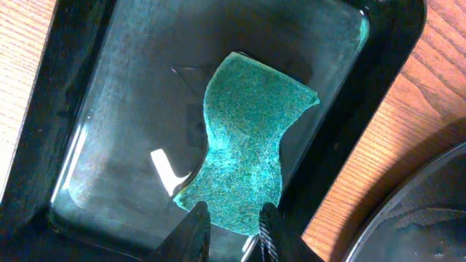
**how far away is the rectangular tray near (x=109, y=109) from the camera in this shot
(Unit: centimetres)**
17.5

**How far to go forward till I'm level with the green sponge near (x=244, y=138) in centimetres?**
7.6

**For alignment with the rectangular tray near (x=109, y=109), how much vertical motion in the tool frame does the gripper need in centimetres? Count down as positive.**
-1.0

